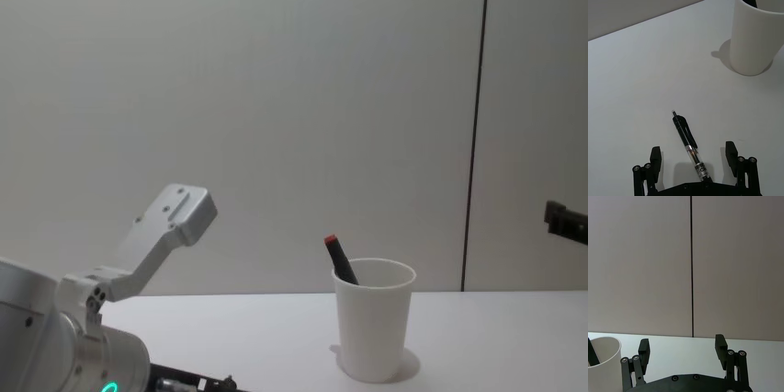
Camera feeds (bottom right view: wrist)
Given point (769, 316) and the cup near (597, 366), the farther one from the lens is point (769, 316).
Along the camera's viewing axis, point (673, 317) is 48.3 centimeters out.
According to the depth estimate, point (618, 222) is 39.1 centimeters from the camera.
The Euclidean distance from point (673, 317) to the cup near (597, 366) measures 25.4 centimeters.
